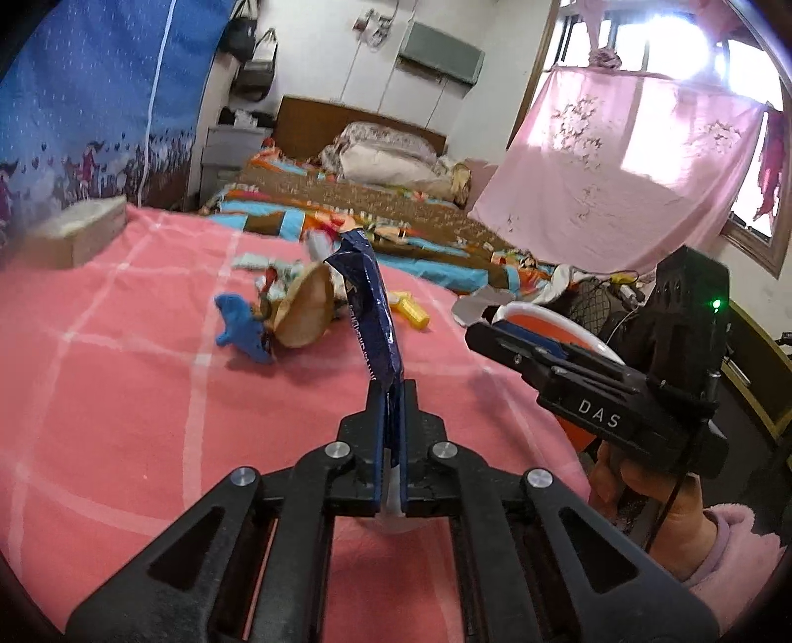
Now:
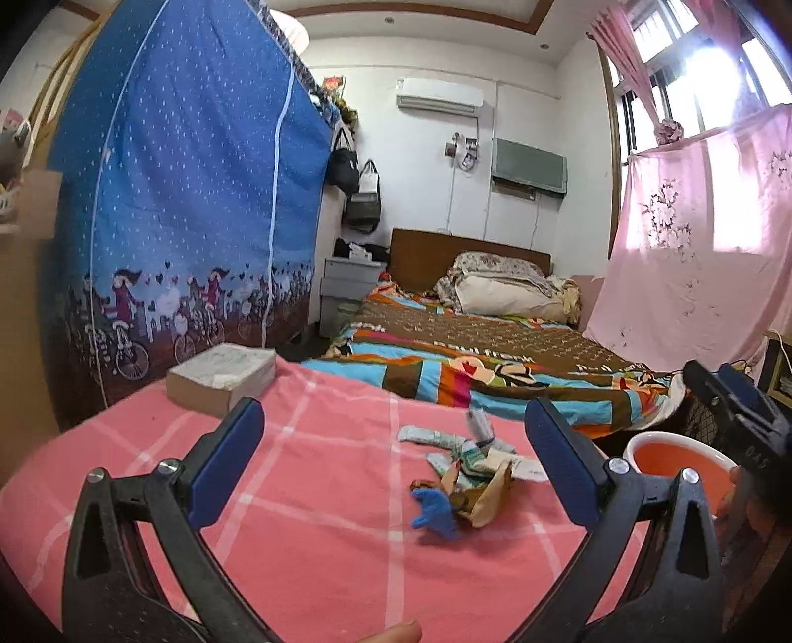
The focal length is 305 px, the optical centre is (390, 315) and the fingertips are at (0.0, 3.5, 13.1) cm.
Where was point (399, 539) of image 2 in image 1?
[207, 362]
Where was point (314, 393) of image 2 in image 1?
[157, 232]
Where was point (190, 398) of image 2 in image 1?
[41, 257]
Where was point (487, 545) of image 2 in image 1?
[305, 373]
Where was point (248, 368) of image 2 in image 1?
[95, 214]
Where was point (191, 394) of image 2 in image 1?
[41, 252]
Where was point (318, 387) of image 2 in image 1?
[162, 226]
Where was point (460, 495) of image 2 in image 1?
[266, 304]
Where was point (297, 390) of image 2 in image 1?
[142, 231]
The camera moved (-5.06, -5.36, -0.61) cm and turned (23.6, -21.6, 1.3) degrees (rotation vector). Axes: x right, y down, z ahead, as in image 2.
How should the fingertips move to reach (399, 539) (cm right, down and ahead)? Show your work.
Match in image 1: (207, 362)
Lens distortion: too large to triangulate
Depth ≈ 15.9 cm
Right of the camera ≈ 0.6 cm
Down from the camera ≈ 14.6 cm
From the fingertips = (right, down, depth) − fingertips = (0.6, 14.6, 15.9) − (0.0, 3.5, 13.1) = (0.6, 11.1, 2.8) cm
Between the fingers? no
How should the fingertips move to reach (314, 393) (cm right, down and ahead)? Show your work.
Match in image 1: (157, 232)
Lens distortion: too large to triangulate
Depth ≈ 34.0 cm
Right of the camera ≈ -8.9 cm
Down from the camera ≈ 9.1 cm
From the fingertips = (right, down, depth) − fingertips = (-8.9, 9.1, 34.0) − (0.0, 3.5, 13.1) = (-8.9, 5.6, 20.9) cm
Between the fingers? no
